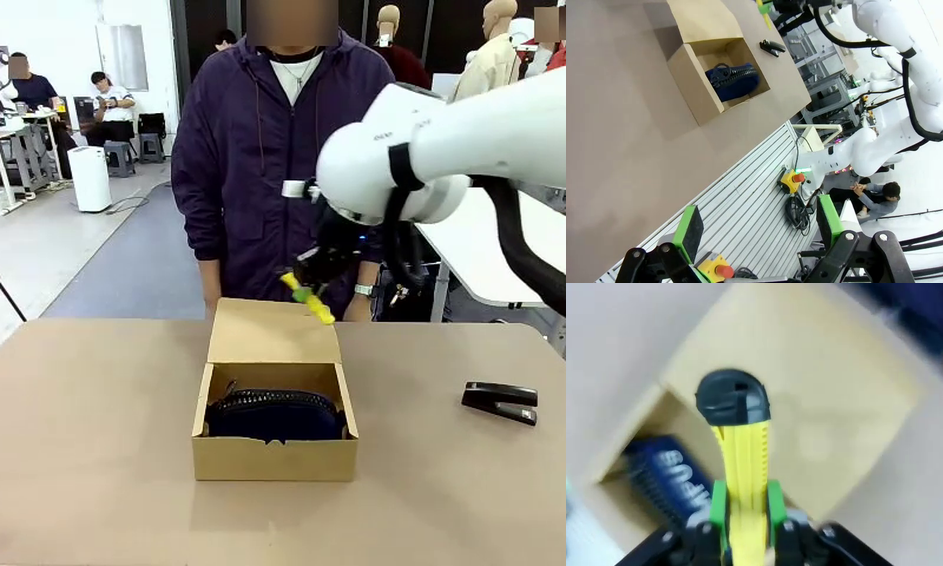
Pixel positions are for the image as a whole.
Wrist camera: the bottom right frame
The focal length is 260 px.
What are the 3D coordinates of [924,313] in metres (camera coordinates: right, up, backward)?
(0.268, 0.172, -0.321)

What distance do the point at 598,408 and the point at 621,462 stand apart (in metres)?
0.136

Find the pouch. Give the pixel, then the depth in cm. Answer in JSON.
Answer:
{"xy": [664, 476], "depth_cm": 29.3}

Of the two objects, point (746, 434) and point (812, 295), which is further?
point (812, 295)

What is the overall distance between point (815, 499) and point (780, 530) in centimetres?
18.5

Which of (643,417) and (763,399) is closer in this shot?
(763,399)

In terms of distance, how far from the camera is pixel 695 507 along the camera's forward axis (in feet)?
0.969

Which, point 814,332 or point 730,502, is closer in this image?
point 730,502

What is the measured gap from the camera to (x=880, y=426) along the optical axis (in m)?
0.262

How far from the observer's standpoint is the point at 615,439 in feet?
1.001

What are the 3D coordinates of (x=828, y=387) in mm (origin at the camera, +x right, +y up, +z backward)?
(78, 39, -267)

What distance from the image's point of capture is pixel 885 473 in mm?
342

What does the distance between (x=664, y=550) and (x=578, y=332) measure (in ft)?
1.659

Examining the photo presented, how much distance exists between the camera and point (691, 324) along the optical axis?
38.0 cm

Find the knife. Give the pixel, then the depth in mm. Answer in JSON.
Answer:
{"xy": [742, 461], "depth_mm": 128}

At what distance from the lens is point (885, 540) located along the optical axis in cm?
34.0

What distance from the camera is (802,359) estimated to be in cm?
26.9

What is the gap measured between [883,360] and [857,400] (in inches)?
2.18

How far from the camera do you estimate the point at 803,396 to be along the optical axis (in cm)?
27.1
